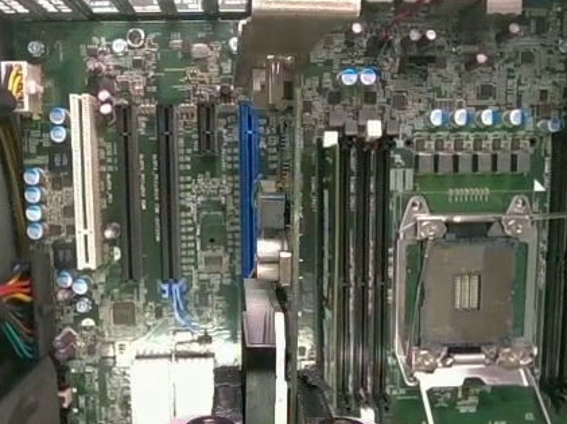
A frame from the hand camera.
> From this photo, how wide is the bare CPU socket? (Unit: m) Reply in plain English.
About 0.05 meters across.
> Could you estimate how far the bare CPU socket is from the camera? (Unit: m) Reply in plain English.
Roughly 0.28 meters from the viewpoint.
